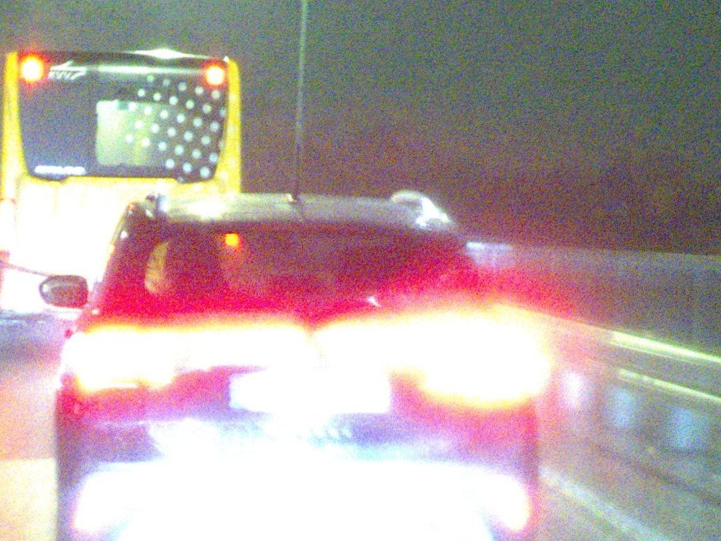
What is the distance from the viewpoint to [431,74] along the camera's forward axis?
6.91 m

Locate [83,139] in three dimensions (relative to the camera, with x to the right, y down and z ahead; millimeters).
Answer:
(-2754, -1291, 21854)

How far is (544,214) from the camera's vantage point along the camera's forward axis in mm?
6943

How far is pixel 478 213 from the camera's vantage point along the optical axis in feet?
22.9

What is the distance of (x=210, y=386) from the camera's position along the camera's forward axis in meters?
6.89

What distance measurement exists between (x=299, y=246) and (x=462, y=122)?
70 cm

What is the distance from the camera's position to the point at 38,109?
21.8 m

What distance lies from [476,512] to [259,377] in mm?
806

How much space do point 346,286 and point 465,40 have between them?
2.83 feet

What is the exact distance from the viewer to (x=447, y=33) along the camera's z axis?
6899 millimetres

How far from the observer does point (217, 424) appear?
6.88 meters

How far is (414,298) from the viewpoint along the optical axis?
6.99 metres

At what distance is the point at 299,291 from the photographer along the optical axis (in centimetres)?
695

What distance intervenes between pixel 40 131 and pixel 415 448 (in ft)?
50.0

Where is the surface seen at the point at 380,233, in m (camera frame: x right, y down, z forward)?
(0.06, -0.12, 7.03)

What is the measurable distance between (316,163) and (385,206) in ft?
0.90

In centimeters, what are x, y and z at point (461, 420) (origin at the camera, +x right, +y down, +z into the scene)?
(32, 47, 695)

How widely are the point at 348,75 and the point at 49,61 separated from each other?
50.1 ft
